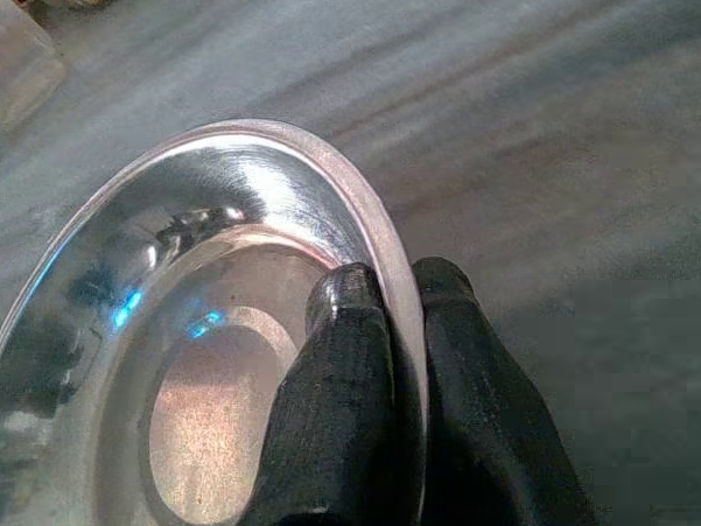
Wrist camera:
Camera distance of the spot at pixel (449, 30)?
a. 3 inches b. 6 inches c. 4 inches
b

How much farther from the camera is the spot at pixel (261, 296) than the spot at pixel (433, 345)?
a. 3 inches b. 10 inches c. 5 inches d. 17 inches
a

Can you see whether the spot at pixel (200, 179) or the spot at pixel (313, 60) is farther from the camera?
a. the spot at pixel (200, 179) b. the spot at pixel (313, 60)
b

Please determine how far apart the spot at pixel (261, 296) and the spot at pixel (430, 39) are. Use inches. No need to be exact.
4 inches

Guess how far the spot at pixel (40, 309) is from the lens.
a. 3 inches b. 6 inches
b

